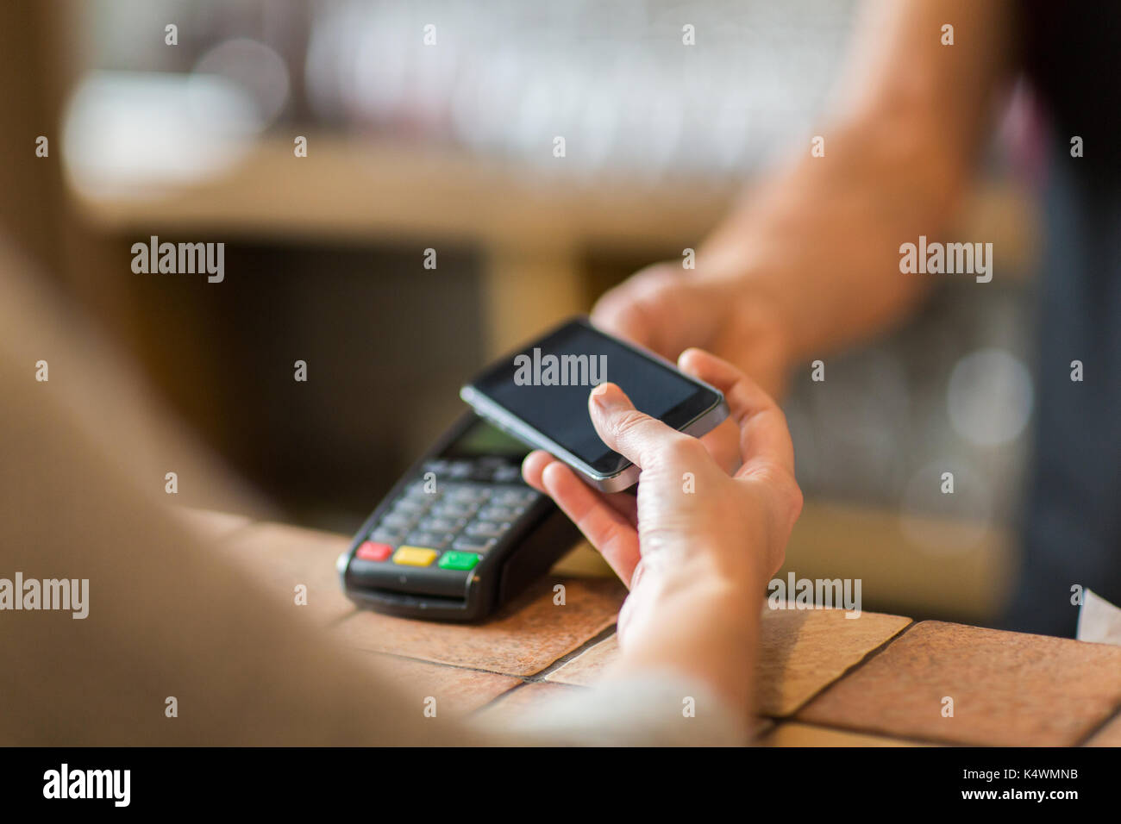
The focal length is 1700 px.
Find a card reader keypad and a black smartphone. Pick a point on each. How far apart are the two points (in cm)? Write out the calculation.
Card reader keypad: pixel (449, 515), depth ≈ 83.2 cm
Black smartphone: pixel (565, 387), depth ≈ 82.3 cm
Offset in the image plane ≈ 8.5 cm
Depth offset = 83.2 - 82.3 = 0.9 cm
Total distance = √(offset in the image plane² + depth offset²) = √(8.5² + 0.9²) = 8.5 cm
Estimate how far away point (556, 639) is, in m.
0.769
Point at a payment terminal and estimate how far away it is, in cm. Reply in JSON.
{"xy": [455, 532], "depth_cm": 81.7}
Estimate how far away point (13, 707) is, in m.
0.547
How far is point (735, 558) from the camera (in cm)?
67.0
